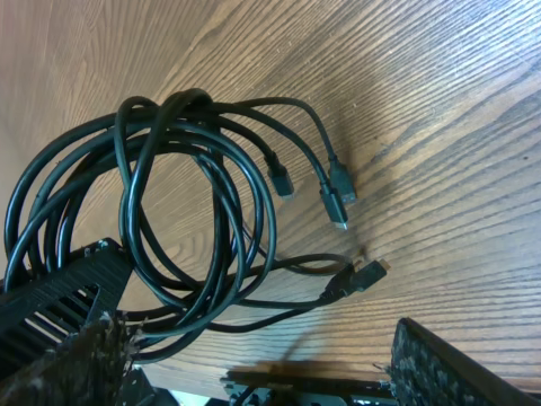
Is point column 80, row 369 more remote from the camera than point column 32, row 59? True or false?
False.

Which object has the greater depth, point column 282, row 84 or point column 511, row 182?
Point column 282, row 84.

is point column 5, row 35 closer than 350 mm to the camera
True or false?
False.

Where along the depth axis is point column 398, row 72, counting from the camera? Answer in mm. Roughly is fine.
234 mm.

